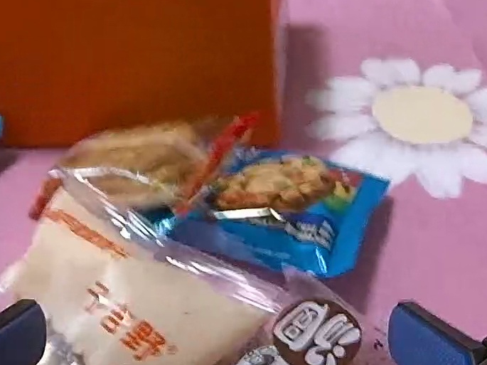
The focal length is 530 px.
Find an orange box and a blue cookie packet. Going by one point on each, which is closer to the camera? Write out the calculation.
Orange box: at (133, 15), depth ≈ 23.6 cm
Blue cookie packet: at (275, 208), depth ≈ 20.5 cm
Depths: 20.5 < 23.6
Answer: blue cookie packet
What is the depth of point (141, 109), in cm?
26.8
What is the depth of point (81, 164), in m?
0.242
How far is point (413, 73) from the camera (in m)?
0.332
